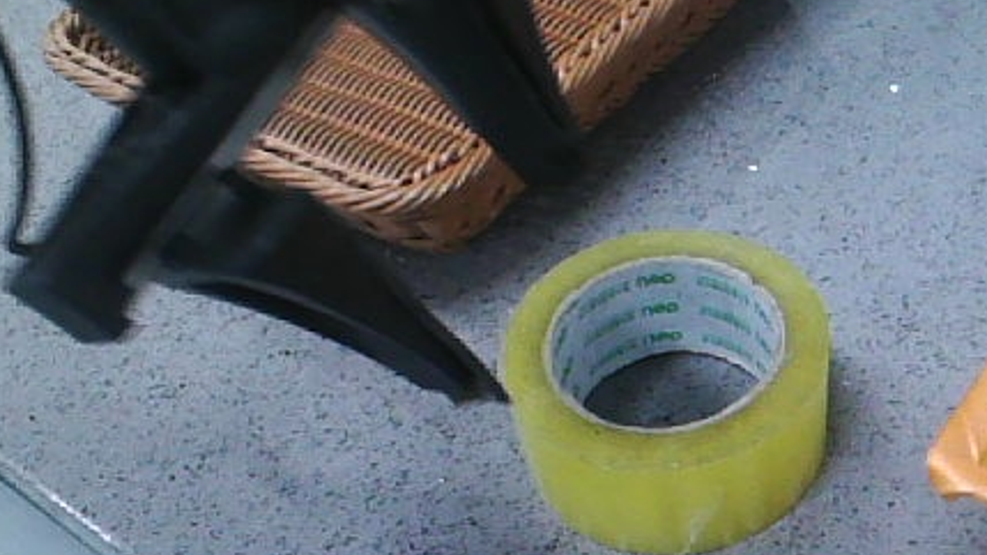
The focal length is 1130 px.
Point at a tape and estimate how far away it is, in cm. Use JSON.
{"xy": [695, 487], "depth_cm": 35.3}
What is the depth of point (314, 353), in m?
0.459
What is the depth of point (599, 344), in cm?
42.1
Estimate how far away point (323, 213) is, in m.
0.255
